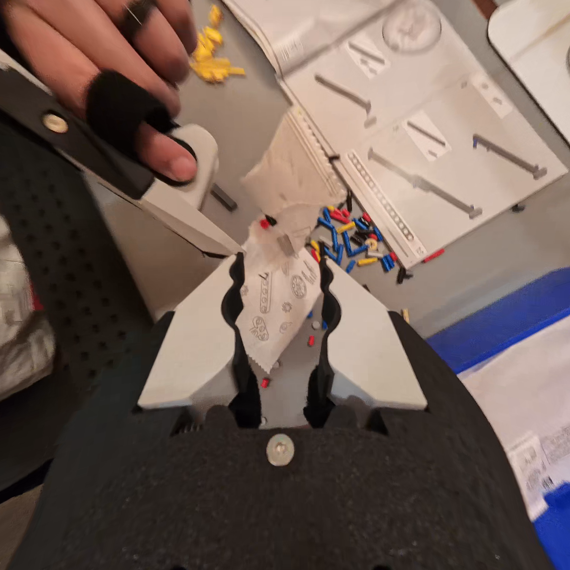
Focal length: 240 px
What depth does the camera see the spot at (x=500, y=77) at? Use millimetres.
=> 266
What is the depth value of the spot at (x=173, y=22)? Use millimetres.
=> 124
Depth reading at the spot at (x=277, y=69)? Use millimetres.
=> 271
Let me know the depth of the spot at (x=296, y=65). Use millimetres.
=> 277
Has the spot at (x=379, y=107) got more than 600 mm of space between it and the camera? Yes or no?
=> No
